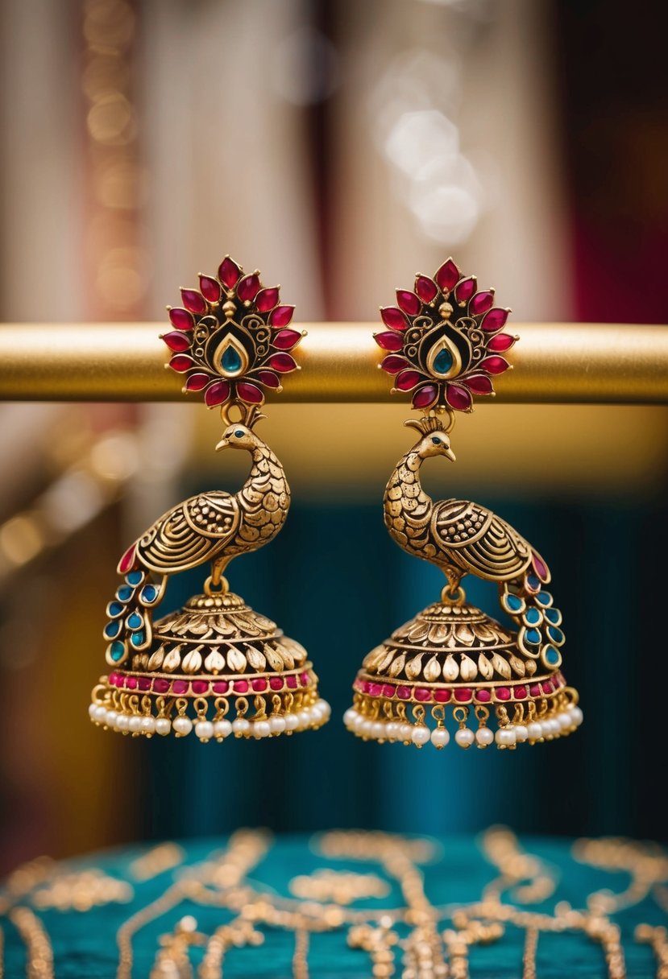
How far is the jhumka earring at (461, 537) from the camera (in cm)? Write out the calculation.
Edges: (446, 260), (442, 747)
Real size ≈ 7.4 cm
Size in pixels = √((446 − 442)² + (747 − 260)²) = 487 px
Focal length ≈ 2500 px
Distance = focal length × real size ÷ size in pixels = 2500 × 7.4 ÷ 487 = 38.0 cm
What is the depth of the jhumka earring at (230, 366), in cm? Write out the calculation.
Edges: (227, 256), (264, 737)
Real size ≈ 7.4 cm
Size in pixels = √((264 − 227)² + (737 − 256)²) = 482 px
Distance = focal length × real size ÷ size in pixels = 2500 × 7.4 ÷ 482 = 38.4 cm
